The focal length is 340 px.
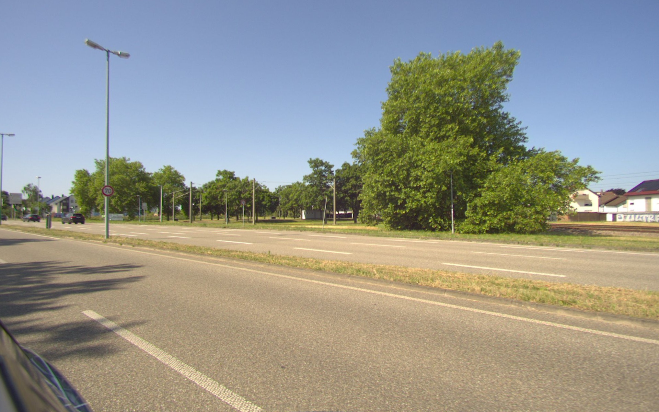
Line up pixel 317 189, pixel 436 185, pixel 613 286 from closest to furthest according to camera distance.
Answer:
pixel 613 286 < pixel 436 185 < pixel 317 189

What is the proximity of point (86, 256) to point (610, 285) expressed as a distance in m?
15.1

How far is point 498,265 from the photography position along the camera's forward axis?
10.3 metres

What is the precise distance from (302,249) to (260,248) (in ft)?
6.33

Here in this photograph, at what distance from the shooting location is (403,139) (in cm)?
3168

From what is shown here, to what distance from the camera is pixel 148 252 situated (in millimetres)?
12806

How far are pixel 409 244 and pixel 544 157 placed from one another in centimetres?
1717

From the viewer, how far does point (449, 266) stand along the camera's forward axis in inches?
392

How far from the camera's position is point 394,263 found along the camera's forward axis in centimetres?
1063

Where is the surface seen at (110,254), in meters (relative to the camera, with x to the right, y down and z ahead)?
(-7.68, 1.74, 12.27)

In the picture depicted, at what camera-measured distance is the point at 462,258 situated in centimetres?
1194

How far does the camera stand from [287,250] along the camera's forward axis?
575 inches

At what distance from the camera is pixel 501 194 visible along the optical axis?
951 inches

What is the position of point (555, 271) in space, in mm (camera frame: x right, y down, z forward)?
(6285, 1748, 9306)

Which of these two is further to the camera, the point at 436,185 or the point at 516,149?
the point at 516,149

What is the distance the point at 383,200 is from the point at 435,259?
1735 cm

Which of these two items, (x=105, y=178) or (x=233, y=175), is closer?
(x=233, y=175)

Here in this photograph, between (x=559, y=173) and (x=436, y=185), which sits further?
(x=559, y=173)

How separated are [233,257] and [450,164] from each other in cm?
1917

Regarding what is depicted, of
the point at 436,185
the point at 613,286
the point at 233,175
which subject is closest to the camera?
the point at 613,286

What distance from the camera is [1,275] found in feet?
27.6

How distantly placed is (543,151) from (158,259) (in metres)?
31.0

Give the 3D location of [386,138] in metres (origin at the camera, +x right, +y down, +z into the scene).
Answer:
(5.24, -5.50, 29.04)
